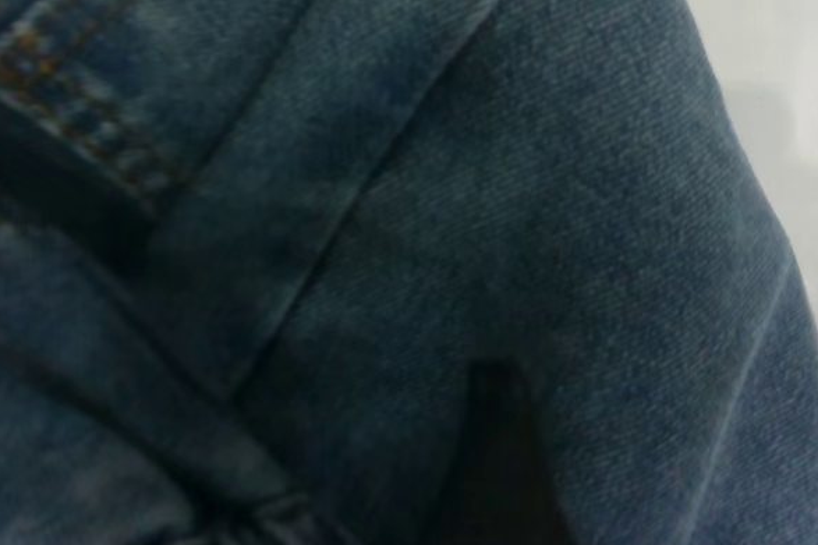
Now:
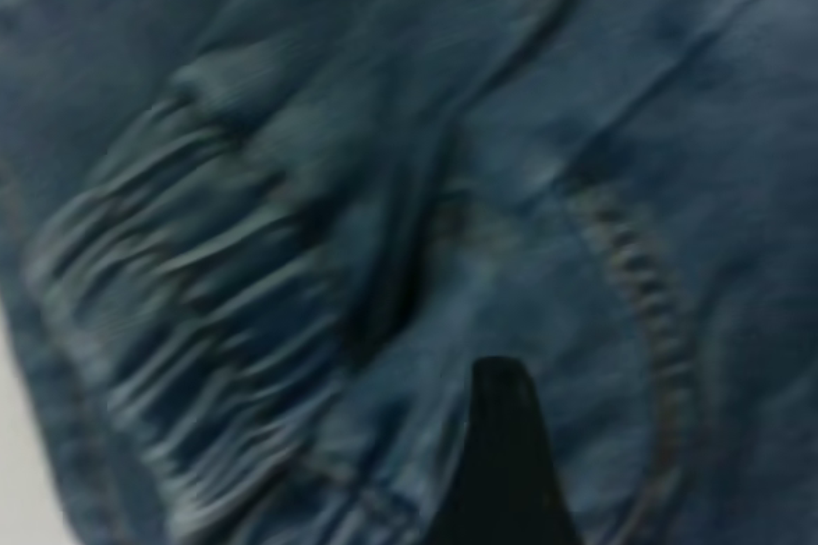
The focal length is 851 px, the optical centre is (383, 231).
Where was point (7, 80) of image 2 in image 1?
out of view
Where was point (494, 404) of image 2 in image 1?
on the gripper
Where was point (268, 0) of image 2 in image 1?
out of view
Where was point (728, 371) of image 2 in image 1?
out of view
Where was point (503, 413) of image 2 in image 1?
on the gripper
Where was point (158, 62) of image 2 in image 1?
out of view
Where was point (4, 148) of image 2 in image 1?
out of view
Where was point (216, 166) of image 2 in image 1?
out of view
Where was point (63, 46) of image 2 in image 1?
out of view
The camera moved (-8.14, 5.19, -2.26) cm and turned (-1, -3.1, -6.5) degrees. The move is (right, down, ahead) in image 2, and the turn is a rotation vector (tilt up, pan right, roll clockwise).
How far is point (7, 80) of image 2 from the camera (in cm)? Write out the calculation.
Same point in image 1: out of view, so can't triangulate
Depth ≈ 22.1 cm
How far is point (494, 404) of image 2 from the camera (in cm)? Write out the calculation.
Same point in image 1: it moves with the camera, so can't triangulate
Depth ≈ 10.9 cm
